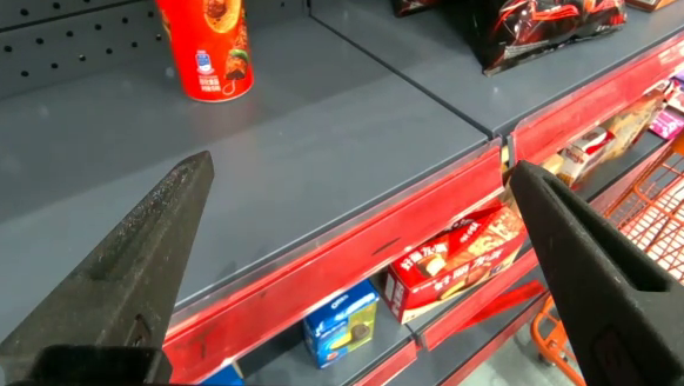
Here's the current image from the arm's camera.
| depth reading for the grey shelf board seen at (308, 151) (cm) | 29.8 |
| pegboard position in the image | (49, 45) |
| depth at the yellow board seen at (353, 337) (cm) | No yellow board in view |
